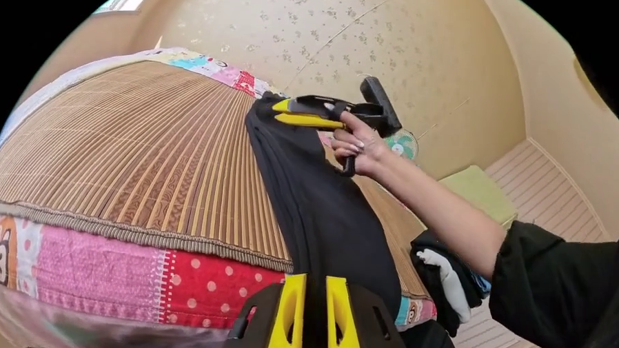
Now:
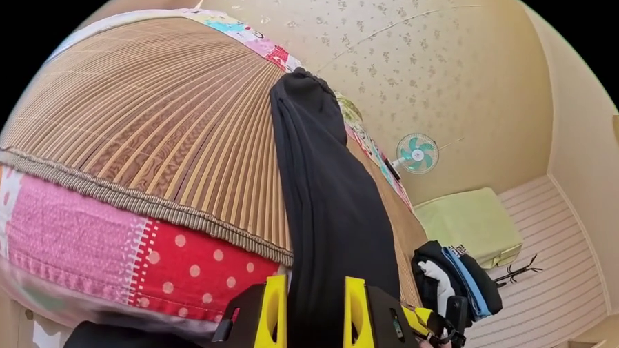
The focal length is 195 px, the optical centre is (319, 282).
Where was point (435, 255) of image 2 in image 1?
[432, 243]
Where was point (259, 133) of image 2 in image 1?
[243, 162]
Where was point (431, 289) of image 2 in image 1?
[434, 275]
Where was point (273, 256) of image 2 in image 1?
[275, 266]
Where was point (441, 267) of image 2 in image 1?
[440, 253]
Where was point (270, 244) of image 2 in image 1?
[271, 257]
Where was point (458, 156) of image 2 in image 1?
[438, 142]
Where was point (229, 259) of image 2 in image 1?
[238, 273]
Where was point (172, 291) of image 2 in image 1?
[196, 306]
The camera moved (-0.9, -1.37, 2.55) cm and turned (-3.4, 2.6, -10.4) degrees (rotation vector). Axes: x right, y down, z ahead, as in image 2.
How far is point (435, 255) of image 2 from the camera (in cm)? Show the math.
Same point in image 1: (432, 243)
Lens distortion: too large to triangulate
Depth by eye ~ 63.4 cm
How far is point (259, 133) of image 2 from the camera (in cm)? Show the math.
Same point in image 1: (243, 162)
Lens distortion: too large to triangulate
Depth by eye ~ 20.9 cm
